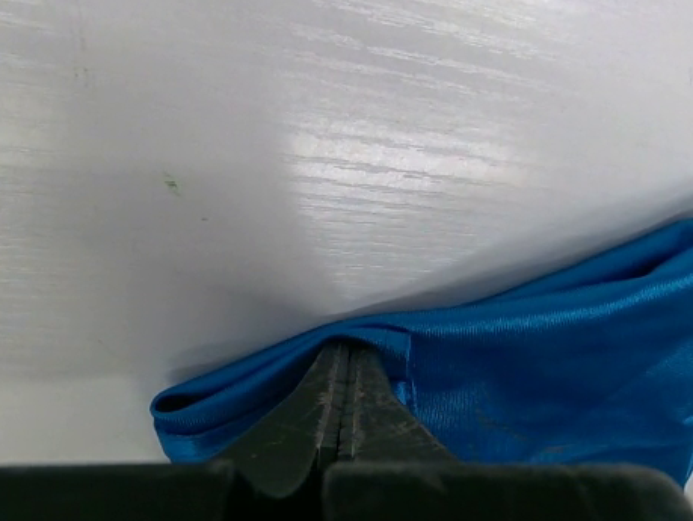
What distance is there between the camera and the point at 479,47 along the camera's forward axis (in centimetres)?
12.0

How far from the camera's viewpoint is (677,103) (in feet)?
0.457

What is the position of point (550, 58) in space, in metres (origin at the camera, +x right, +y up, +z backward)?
(0.043, 0.043, -0.125)

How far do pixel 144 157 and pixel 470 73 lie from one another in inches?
2.63

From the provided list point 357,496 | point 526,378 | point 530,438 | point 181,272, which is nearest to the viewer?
point 357,496

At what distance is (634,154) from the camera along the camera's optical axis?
14.5 centimetres

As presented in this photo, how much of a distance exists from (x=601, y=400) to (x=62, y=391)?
160 mm

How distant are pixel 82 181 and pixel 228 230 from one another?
0.096 feet

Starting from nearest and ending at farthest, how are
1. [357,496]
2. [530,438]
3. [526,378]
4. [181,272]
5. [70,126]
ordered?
[357,496], [70,126], [181,272], [526,378], [530,438]

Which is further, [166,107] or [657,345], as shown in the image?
[657,345]

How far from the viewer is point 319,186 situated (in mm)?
127

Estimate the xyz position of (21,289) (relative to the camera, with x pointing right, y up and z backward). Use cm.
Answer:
(-6.6, -0.6, -12.2)

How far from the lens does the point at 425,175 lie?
132mm

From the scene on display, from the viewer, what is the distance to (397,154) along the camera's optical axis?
128 millimetres

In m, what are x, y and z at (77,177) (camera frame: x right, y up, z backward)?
(-0.050, 0.015, -0.113)

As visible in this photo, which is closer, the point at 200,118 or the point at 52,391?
the point at 200,118

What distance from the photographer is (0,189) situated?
0.363 ft

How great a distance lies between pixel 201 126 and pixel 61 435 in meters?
0.086

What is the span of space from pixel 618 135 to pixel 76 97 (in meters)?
0.117

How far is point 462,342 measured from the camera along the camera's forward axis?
15.7 centimetres

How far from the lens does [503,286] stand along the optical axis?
0.516ft

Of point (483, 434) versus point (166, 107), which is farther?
point (483, 434)

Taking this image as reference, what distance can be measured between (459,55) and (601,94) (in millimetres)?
38
